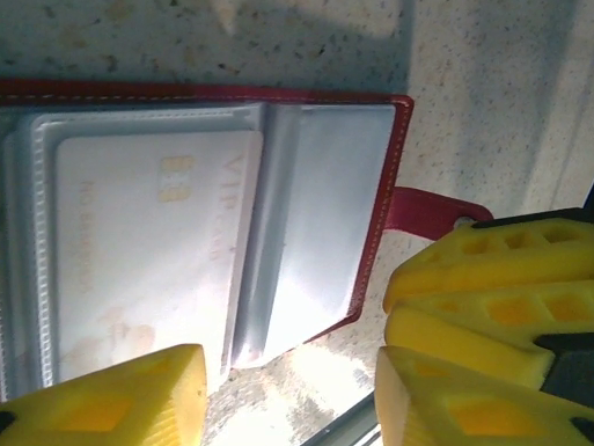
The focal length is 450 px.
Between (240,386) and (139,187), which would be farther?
(240,386)

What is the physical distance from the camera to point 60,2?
8.4cm

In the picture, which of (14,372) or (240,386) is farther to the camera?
(240,386)

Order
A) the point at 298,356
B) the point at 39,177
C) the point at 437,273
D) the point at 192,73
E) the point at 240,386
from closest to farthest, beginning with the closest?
the point at 39,177, the point at 192,73, the point at 437,273, the point at 240,386, the point at 298,356

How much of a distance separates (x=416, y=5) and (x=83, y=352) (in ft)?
0.51

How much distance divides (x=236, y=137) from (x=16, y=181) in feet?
0.17

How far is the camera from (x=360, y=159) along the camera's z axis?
161 millimetres

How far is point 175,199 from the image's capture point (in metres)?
0.11

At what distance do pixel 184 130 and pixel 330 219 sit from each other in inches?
2.92

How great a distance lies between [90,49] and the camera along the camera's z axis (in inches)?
3.60

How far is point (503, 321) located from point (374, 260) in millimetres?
95

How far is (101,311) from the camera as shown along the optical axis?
105 millimetres

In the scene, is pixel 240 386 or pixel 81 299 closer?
pixel 81 299

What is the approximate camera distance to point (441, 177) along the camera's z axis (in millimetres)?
238

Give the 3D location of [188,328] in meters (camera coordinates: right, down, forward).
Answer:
(-0.031, 0.030, 0.129)

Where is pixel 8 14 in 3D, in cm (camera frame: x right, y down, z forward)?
(-5.3, -3.8, 7.9)

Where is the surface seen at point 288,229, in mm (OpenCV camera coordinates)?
(-3, 2, 148)

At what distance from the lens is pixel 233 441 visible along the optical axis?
197mm

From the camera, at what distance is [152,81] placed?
104 mm

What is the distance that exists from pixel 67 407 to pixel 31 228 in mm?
37

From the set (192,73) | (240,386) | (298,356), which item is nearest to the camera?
(192,73)

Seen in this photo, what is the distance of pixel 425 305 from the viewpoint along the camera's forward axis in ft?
0.38

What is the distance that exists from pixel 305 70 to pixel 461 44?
0.321ft
